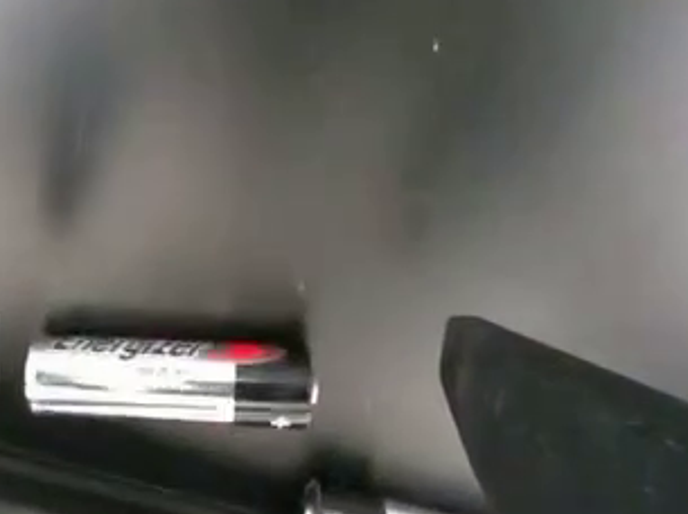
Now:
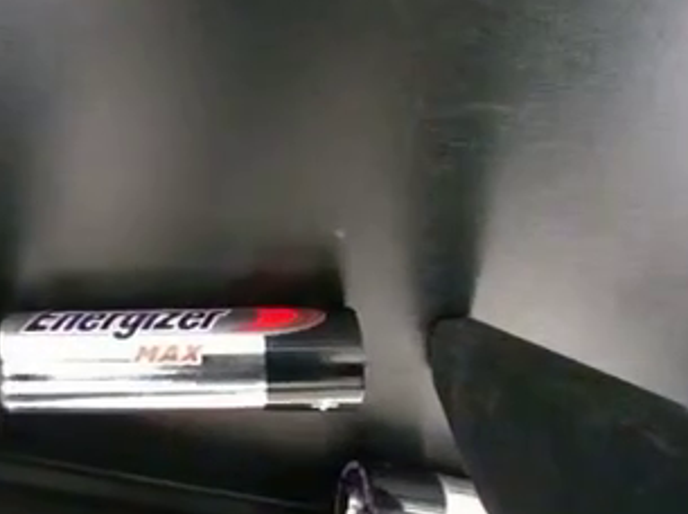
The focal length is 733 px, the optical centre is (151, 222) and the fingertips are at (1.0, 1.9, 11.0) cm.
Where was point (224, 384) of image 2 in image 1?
[202, 400]
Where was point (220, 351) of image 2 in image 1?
[200, 374]
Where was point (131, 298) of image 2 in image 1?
[141, 329]
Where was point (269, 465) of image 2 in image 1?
[244, 478]
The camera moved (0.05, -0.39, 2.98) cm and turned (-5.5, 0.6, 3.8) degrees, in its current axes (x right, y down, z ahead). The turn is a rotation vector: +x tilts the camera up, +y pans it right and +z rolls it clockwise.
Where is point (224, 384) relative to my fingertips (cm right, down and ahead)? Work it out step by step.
In image 1: (202, 400)
Lens distortion: small
With the camera's turn undone = (202, 400) rotated by (5.5, -0.6, -3.8) degrees = (203, 323)
Parallax in y = 323 - 384 = -61 px
Pixels from centre = 323 - 222 = 101 px
Depth = (focal length * move down - pixels from centre * move ahead) / parallax = (733 * (-0.39) - 101 * 2.98) / (-61) = (-285.87 - 300.98) / (-61) = -586.85 / (-61) = 9.6 cm
Right of the camera = (x - centre x) * depth / focal length = (224 - 151) * 9.6 / 733 = 1.0 cm
Down from the camera = (y - centre y) * depth / focal length = (384 - 222) * 9.6 / 733 = 2.1 cm
Offset = (right, down, depth) - fingertips = (1.0, 2.1, 9.6) - (1.0, 1.9, 11.0) = (0.0, 0.2, -1.4) cm
Between the fingers? yes
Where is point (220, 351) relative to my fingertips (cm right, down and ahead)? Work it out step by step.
In image 1: (200, 374)
Lens distortion: small
With the camera's turn undone = (200, 374) rotated by (5.5, -0.6, -3.8) degrees = (199, 299)
Parallax in y = 299 - 351 = -52 px
Pixels from centre = 299 - 222 = 77 px
Depth = (focal length * move down - pixels from centre * move ahead) / parallax = (733 * (-0.39) - 77 * 2.98) / (-52) = (-285.87 - 229.46) / (-52) = -515.33 / (-52) = 9.9 cm
Right of the camera = (x - centre x) * depth / focal length = (220 - 151) * 9.9 / 733 = 0.9 cm
Down from the camera = (y - centre y) * depth / focal length = (351 - 222) * 9.9 / 733 = 1.7 cm
Offset = (right, down, depth) - fingertips = (0.9, 1.7, 9.9) - (1.0, 1.9, 11.0) = (-0.1, -0.2, -1.1) cm
Between the fingers? yes
